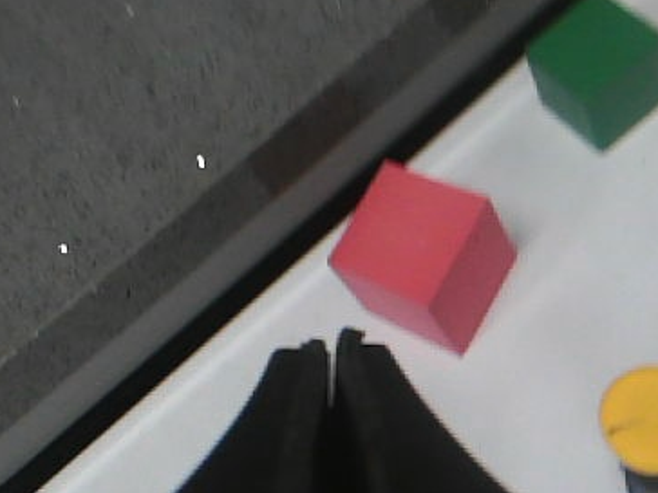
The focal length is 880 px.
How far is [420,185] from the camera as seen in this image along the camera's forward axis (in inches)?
16.78

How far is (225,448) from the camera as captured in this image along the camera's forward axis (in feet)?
0.298

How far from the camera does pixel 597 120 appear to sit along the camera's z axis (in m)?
0.437

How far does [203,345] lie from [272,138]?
145 millimetres

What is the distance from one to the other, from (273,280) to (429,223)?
0.130 metres

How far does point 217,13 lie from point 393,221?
0.542ft

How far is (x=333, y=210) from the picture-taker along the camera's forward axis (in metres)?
0.505

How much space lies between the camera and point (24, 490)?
1.682 feet

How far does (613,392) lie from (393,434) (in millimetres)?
257

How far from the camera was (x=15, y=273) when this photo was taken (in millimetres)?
455

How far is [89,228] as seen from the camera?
0.449m

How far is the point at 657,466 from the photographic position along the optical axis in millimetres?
315

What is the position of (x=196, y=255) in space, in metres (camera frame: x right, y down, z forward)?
(-0.069, 0.005, 0.457)

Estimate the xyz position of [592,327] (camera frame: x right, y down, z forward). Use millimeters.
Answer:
(124, 38, 423)

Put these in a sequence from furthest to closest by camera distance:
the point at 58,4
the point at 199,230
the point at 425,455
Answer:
the point at 58,4
the point at 199,230
the point at 425,455

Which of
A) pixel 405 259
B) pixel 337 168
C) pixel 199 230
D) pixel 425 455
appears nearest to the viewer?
pixel 425 455

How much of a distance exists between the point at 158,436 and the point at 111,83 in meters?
0.198

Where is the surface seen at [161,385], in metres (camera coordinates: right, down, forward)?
(-0.095, 0.079, 0.509)

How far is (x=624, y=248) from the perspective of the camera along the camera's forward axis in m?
0.434

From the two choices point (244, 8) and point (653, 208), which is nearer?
point (653, 208)

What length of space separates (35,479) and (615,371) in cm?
32.3

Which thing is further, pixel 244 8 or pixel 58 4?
pixel 58 4

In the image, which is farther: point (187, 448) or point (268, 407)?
point (187, 448)
